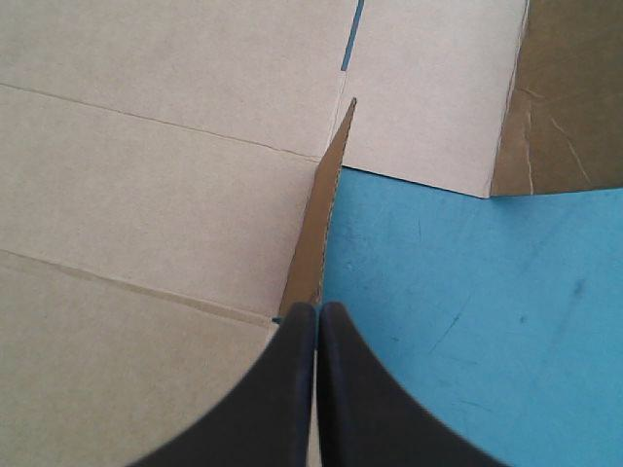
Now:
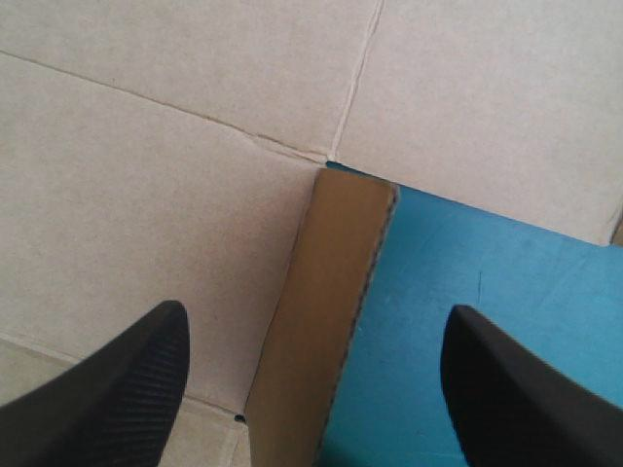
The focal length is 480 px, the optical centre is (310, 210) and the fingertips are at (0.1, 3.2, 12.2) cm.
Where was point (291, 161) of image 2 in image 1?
[301, 162]
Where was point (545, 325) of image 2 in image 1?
[463, 251]
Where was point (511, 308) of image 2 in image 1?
[441, 243]
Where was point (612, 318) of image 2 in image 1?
[503, 243]
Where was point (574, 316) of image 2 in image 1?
[480, 244]
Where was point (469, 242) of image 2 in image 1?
[410, 204]
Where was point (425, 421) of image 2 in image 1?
[398, 328]
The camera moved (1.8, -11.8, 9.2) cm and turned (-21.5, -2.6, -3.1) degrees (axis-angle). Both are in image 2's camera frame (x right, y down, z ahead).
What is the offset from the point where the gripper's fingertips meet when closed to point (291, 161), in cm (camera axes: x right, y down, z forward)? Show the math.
Same point in image 1: (301, 162)
Lens distortion: small
With the camera's turn undone = (301, 162) rotated by (21.5, 2.6, 3.1) degrees = (332, -37)
Shift in y = -37 − 161 = -198 px
Pixels from centre = -37 − 210 = -247 px
Depth = (focal length × move down − pixels from centre × move ahead) ÷ shift = (480 × (-11.8) − (-247) × 9.2) ÷ (-198) = (-5664 − (-2272.4)) ÷ (-198) = -3391.6 ÷ (-198) = 17.1 cm
Right of the camera = (x − centre x) × depth ÷ focal length = (291 − 310) × 17.1 ÷ 480 = -0.7 cm
Down from the camera = (y − centre y) × depth ÷ focal length = (161 − 210) × 17.1 ÷ 480 = -1.7 cm
From the fingertips = (right, down, depth) − fingertips = (-0.7, -1.7, 17.1) − (0.1, 3.2, 12.2) = (-0.8, -4.9, 4.9) cm
Between the fingers? no
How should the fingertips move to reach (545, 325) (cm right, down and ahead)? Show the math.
Same point in image 1: (463, 251)
Lens distortion: small
With the camera's turn undone = (463, 251) rotated by (21.5, 2.6, 3.1) degrees = (496, 76)
Shift in y = 76 − 325 = -249 px
Pixels from centre = 76 − 210 = -134 px
Depth = (focal length × move down − pixels from centre × move ahead) ÷ shift = (480 × (-11.8) − (-134) × 9.2) ÷ (-249) = (-5664 − (-1232.8)) ÷ (-249) = -4431.2 ÷ (-249) = 17.8 cm
Right of the camera = (x − centre x) × depth ÷ focal length = (545 − 310) × 17.8 ÷ 480 = 8.7 cm
Down from the camera = (y − centre y) × depth ÷ focal length = (325 − 210) × 17.8 ÷ 480 = 4.3 cm
From the fingertips = (right, down, depth) − fingertips = (8.7, 4.3, 17.8) − (0.1, 3.2, 12.2) = (8.6, 1.1, 5.6) cm
Between the fingers? no
